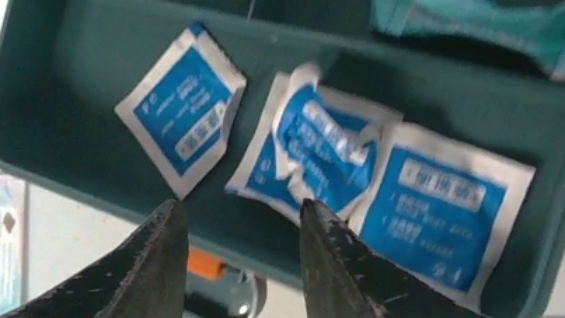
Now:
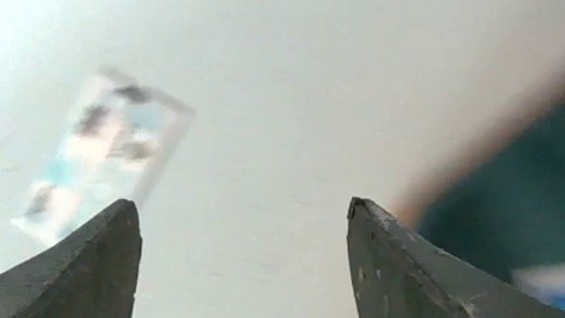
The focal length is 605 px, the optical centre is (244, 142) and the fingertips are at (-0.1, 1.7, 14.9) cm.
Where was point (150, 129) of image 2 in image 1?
[6, 203]
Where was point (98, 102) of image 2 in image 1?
out of view
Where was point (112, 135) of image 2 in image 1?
out of view
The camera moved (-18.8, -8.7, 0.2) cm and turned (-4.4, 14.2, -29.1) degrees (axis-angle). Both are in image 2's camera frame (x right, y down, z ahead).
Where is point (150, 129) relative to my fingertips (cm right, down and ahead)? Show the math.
Match in image 1: (6, 203)
Lens distortion: small
With the camera's turn undone = (6, 203) rotated by (4.4, -14.2, 29.1) degrees = (-172, -19)
Shift in x = -172 - 150 = -322 px
Pixels from centre = -172 - 244 = -416 px
Depth = (focal length × move right - pixels from centre × move ahead) / shift = (605 × (-18.8) - (-416) × 0.2) / (-322) = (-11374 - (-83.2)) / (-322) = -11290.8 / (-322) = 35.1 cm
Right of the camera = (x - centre x) × depth / focal length = (150 - 244) × 35.1 / 605 = -5.5 cm
Down from the camera = (y - centre y) × depth / focal length = (129 - 142) × 35.1 / 605 = -0.8 cm
From the fingertips = (right, down, depth) - fingertips = (-5.5, -0.8, 35.1) - (-0.1, 1.7, 14.9) = (-5.4, -2.5, 20.2) cm
Between the fingers? no
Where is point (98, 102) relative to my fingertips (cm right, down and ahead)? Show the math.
Match in image 1: out of view, so can't triangulate
Estimated depth ≈ 36.1 cm
Right of the camera = (x - centre x) × depth / focal length = (98 - 244) × 36.1 / 605 = -8.7 cm
Down from the camera = (y - centre y) × depth / focal length = (102 - 142) × 36.1 / 605 = -2.4 cm
From the fingertips = (right, down, depth) - fingertips = (-8.7, -2.4, 36.1) - (-0.1, 1.7, 14.9) = (-8.6, -4.1, 21.2) cm
Between the fingers? no
